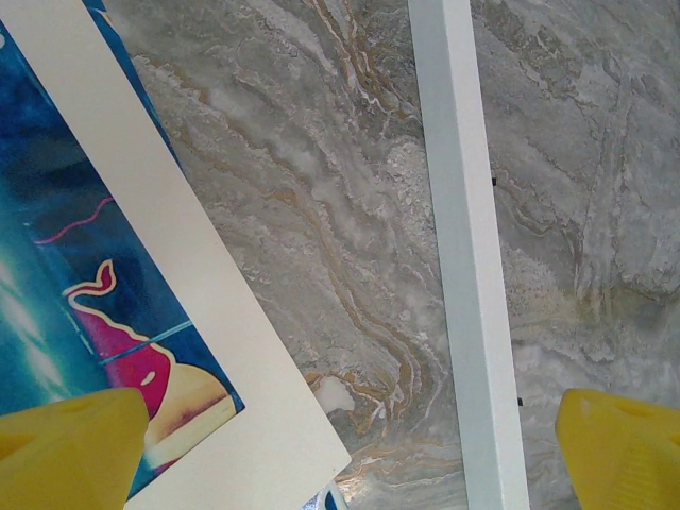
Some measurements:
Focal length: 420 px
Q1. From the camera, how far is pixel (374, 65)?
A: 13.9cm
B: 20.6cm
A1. B: 20.6cm

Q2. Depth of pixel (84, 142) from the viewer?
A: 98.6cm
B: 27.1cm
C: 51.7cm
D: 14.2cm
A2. D: 14.2cm

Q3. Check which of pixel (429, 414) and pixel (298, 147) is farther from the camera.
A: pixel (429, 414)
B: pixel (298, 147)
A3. A: pixel (429, 414)

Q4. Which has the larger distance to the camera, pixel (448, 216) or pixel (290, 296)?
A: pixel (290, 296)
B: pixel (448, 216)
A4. B: pixel (448, 216)

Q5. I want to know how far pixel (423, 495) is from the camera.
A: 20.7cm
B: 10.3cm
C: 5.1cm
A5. A: 20.7cm

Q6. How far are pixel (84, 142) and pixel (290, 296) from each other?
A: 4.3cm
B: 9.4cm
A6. B: 9.4cm

